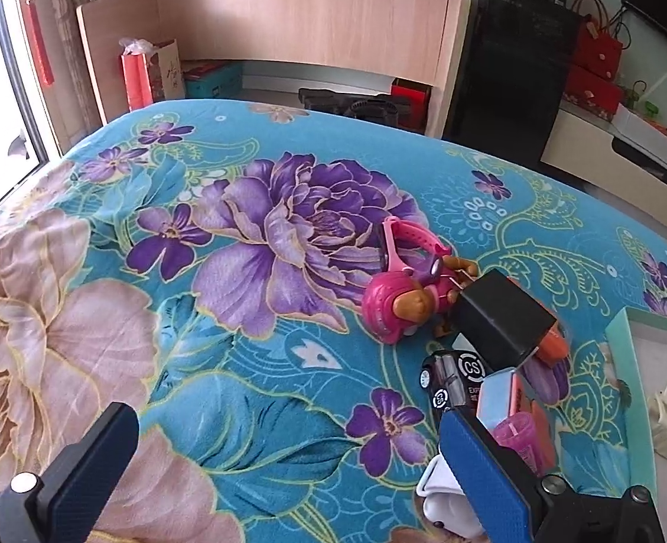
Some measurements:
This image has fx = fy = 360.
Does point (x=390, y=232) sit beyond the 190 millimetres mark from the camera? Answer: yes
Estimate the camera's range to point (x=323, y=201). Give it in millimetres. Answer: 306
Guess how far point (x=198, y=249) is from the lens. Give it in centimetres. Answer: 25.1
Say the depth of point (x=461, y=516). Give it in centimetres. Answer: 14.0
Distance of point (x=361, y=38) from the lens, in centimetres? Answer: 116.8
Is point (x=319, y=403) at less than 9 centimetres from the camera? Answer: no
